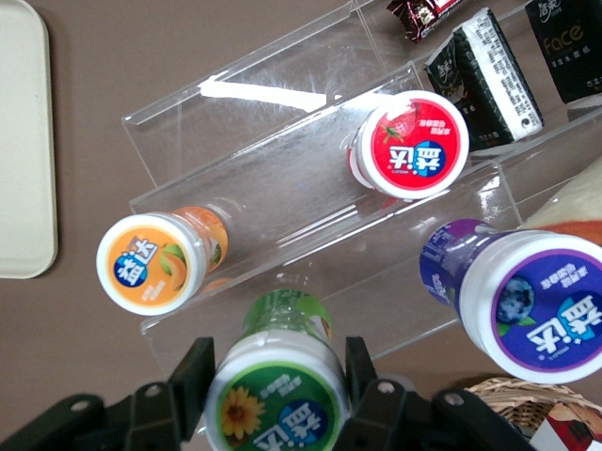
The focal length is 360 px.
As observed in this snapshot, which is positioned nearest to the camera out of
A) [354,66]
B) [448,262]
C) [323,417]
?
[323,417]

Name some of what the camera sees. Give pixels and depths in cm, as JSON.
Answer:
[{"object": "green gum", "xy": [275, 396], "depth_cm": 12.6}]

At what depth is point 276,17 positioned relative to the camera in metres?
0.336

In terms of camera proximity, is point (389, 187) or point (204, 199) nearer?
point (389, 187)

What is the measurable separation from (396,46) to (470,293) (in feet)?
0.911

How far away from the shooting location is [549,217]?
0.185 meters

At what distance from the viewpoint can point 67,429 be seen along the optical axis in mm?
90

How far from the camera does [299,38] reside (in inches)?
13.29

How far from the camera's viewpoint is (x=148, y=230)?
0.188m

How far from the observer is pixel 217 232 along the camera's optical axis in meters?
0.253

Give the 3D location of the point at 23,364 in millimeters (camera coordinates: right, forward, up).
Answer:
(-296, 379, -146)

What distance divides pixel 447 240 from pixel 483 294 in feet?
0.198

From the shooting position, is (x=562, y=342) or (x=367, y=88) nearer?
(x=562, y=342)

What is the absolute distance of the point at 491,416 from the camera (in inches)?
3.57

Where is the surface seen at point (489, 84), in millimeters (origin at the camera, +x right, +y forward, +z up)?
(105, 204, 81)

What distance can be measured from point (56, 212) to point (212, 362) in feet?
1.023

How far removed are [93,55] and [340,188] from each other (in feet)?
0.882

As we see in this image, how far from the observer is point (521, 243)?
0.132 meters
